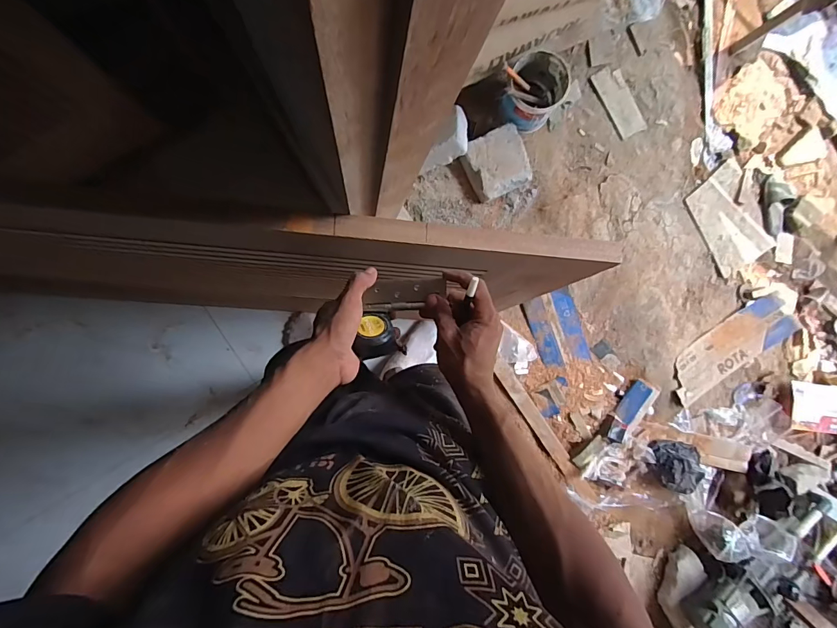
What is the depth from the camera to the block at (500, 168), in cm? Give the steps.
Edge pixels: (466, 178), (526, 150)
True size across the line of sight ~ 21.8 cm
Apparent size = sqrt((526 - 466)**2 + (178 - 150)**2) = 66 px
Focal length ~ 410 px
Distance from the camera = focal length * true size / apparent size = 410 * 21.8 / 66 = 135.4 cm
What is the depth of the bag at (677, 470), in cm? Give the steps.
Edge pixels: (651, 468), (703, 468)
True size across the line of sight ~ 19.1 cm
Apparent size = 703 - 651 = 52 px
Distance from the camera = focal length * true size / apparent size = 410 * 19.1 / 52 = 150.6 cm
